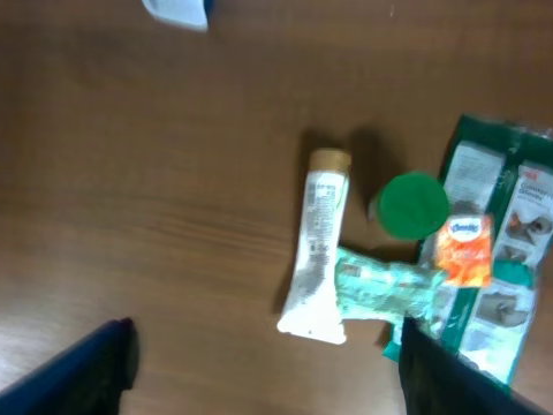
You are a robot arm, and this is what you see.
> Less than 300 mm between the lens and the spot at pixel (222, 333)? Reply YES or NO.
NO
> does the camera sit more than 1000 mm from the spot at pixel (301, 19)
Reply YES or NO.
NO
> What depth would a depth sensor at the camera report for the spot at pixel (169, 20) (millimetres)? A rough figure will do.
About 495 mm
